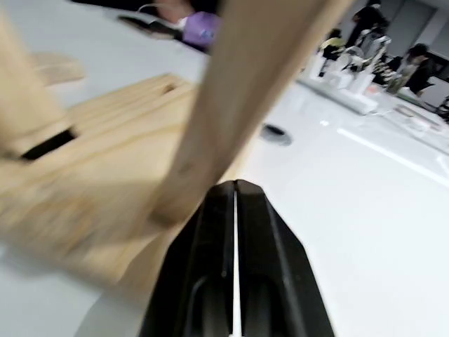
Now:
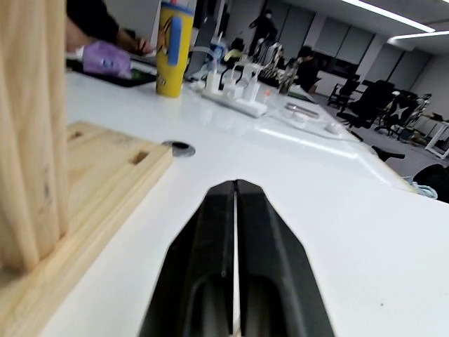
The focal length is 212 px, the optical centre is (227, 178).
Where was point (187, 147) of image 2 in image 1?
[282, 133]
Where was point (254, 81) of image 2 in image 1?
[368, 70]
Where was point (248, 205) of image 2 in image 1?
on the gripper
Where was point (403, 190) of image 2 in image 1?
out of view
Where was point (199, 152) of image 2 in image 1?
[297, 143]
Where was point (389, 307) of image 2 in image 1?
out of view
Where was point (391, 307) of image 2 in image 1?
out of view
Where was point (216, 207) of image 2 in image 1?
on the gripper
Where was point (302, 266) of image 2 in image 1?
on the gripper
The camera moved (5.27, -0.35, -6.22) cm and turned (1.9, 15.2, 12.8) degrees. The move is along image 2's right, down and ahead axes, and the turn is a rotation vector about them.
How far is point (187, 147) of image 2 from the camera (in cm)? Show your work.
Same point in image 1: (282, 133)
Lens distortion: small
With the camera's turn undone = (282, 133) rotated by (-1.9, -15.2, -12.8) degrees = (215, 137)
Parallax in x = 215 - 187 = 28 px
Pixels from centre = 215 - 227 = -12 px
Depth = (focal length × move right - pixels from centre × move ahead) / parallax = (212 × 5.27 - (-12) × (-6.22)) / 28 = (1117.24 - 74.64) / 28 = 1042.6 / 28 = 37.2 cm
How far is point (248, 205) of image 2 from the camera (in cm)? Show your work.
Same point in image 1: it moves with the camera, so can't triangulate
Depth by eye ≈ 7.5 cm
